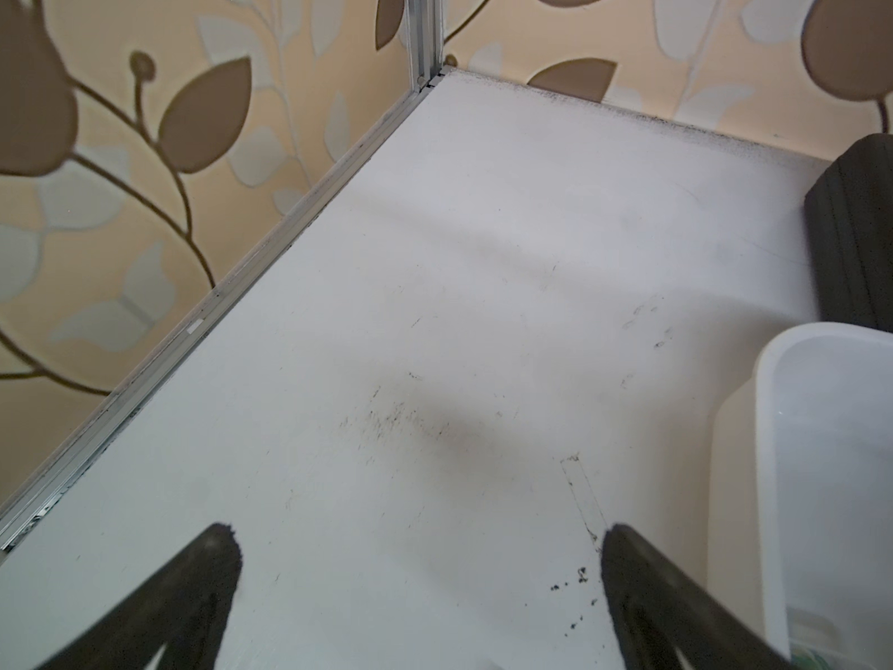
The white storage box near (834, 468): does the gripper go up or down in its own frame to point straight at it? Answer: Down.
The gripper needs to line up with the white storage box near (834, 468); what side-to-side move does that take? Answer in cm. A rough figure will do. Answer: 25 cm right.
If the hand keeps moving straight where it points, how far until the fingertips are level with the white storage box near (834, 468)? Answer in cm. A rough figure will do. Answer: ~10 cm.
